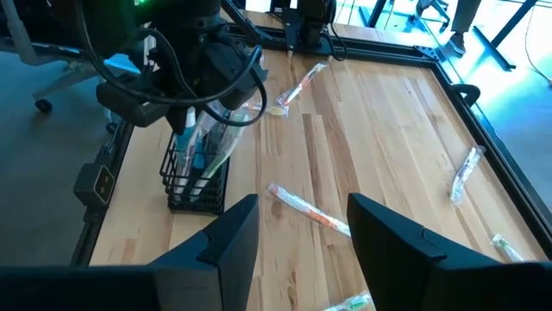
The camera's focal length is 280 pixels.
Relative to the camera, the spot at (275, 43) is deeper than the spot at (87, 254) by 0.340 meters.
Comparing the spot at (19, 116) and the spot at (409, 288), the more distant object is the spot at (19, 116).
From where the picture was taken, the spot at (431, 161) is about 0.570 meters away.
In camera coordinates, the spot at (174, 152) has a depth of 0.362 meters.
